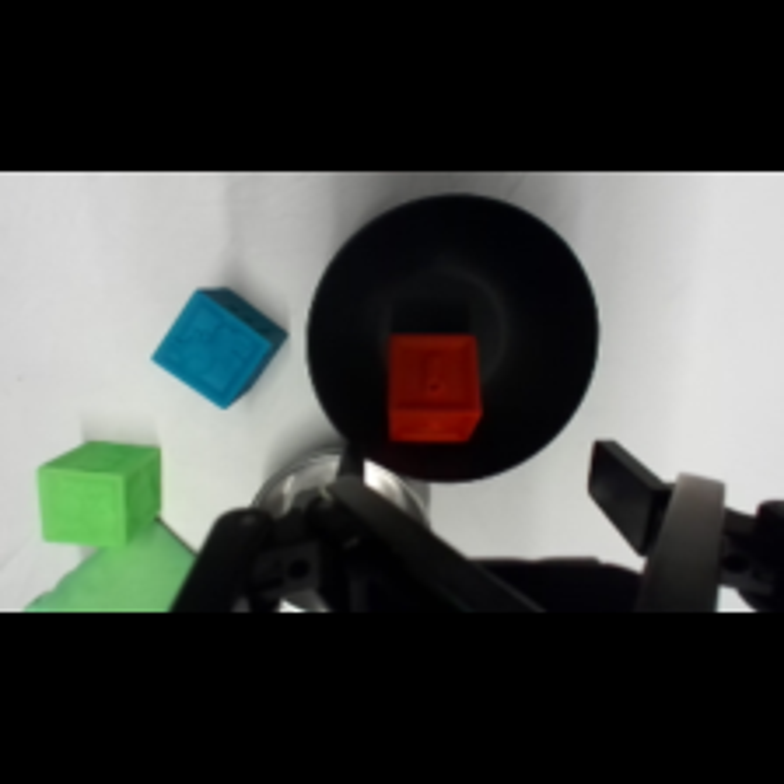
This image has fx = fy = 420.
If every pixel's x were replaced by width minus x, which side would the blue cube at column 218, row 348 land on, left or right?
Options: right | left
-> right
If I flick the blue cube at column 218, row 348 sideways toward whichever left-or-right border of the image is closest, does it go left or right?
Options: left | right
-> left
